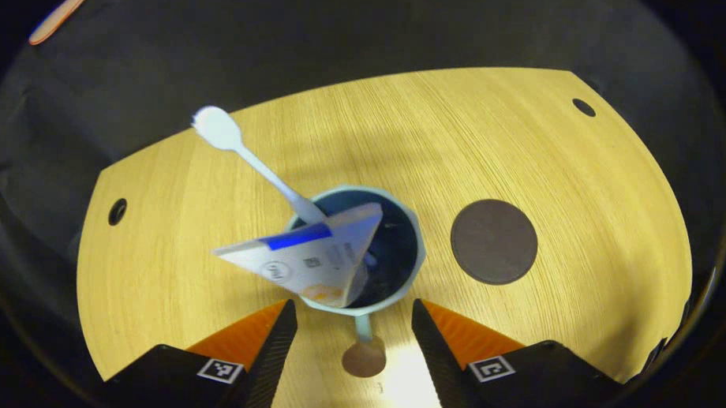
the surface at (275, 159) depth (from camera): 0.391 m
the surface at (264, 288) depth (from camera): 0.284 m
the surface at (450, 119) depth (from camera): 0.412 m
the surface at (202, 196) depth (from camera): 0.365 m
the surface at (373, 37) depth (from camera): 0.299 m
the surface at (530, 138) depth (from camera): 0.381 m
